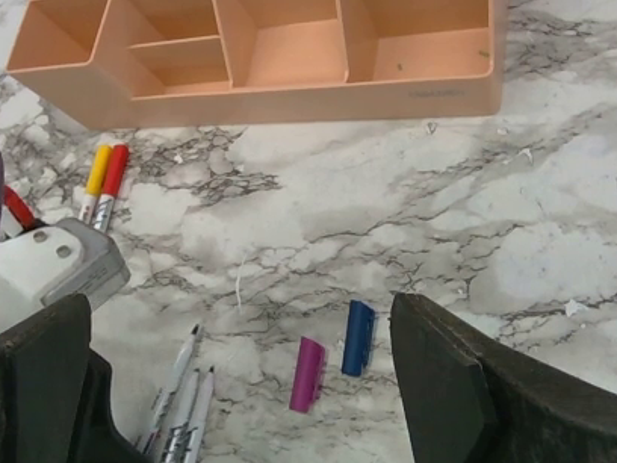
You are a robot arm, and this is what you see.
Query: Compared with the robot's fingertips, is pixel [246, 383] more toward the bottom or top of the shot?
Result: bottom
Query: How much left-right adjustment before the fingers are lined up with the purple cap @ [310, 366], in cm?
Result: 3 right
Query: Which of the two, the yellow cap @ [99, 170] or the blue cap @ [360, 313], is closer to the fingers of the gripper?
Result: blue cap
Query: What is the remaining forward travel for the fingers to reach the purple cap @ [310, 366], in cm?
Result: 8
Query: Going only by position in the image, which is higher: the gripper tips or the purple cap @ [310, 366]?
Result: the gripper tips
